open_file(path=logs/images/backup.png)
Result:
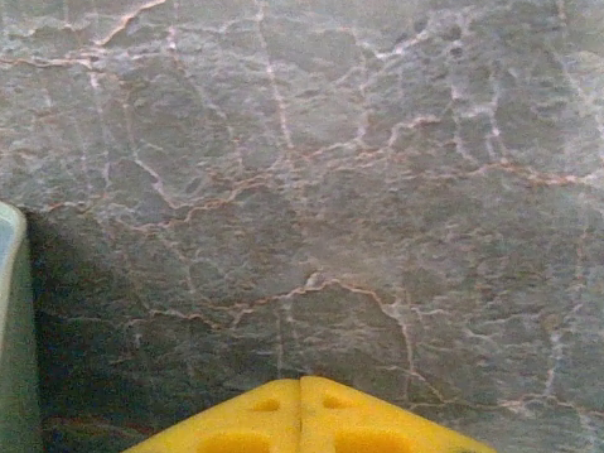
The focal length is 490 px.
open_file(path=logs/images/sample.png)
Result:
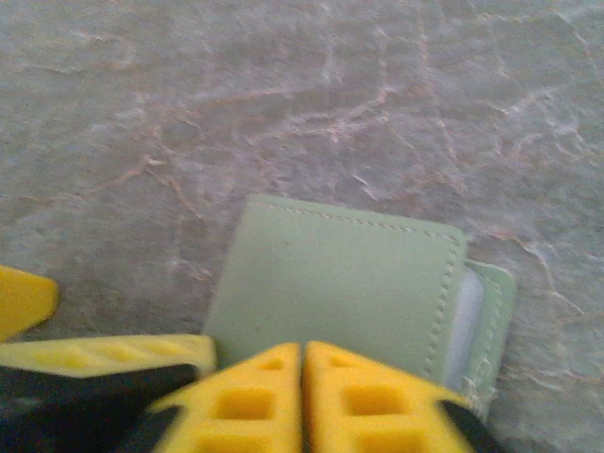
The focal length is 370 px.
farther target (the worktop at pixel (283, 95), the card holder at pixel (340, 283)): The worktop.
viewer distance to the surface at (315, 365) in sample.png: 0.079 meters.
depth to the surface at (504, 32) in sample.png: 0.105 meters.
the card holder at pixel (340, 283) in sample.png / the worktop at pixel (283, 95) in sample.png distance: 0.067 meters.
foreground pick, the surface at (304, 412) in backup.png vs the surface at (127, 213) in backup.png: The surface at (304, 412) in backup.png.
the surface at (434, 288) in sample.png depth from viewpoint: 0.092 meters.
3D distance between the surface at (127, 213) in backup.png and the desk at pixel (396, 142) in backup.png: 0.056 meters.
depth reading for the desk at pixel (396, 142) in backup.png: 0.080 meters.
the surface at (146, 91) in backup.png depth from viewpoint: 0.091 meters.
